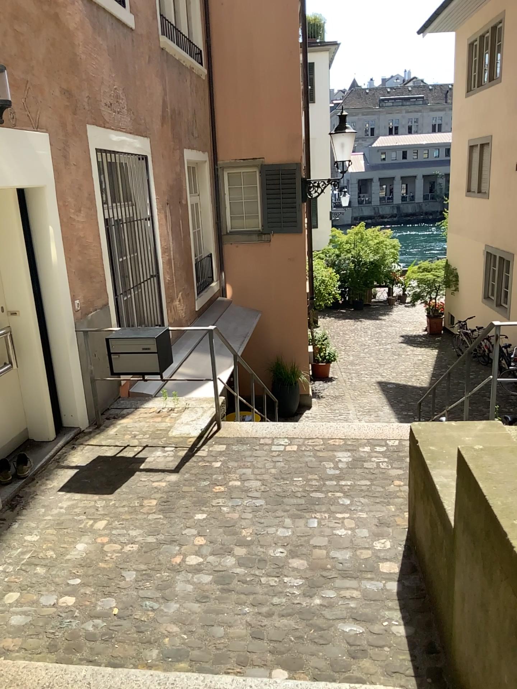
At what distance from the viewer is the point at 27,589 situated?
2996 mm

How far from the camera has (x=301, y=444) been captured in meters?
4.45

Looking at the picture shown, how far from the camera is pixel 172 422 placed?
492 cm

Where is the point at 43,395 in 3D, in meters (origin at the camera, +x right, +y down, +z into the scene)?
(-1.77, 0.44, 4.69)

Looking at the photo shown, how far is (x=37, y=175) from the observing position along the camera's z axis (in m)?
4.05

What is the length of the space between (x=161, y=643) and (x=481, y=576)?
1512mm

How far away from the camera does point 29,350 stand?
4.56m

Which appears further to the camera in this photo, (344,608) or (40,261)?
(40,261)

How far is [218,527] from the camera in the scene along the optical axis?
343cm

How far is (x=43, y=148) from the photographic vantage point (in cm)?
405

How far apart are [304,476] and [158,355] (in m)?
1.49

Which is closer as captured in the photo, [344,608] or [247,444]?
[344,608]

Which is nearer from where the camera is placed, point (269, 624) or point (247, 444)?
point (269, 624)

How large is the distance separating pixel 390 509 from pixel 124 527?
1635 mm

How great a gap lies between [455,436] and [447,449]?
28 cm

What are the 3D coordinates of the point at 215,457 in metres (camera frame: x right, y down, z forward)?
(-0.33, 0.86, 4.29)

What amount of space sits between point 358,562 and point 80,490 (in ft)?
6.49

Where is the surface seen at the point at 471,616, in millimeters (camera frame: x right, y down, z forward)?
(725, 939, 1959)

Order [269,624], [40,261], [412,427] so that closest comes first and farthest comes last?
[269,624]
[412,427]
[40,261]

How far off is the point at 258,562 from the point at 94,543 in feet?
3.24

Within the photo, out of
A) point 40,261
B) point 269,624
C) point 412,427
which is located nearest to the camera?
point 269,624

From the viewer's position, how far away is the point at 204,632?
262 cm

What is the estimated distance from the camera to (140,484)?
156 inches
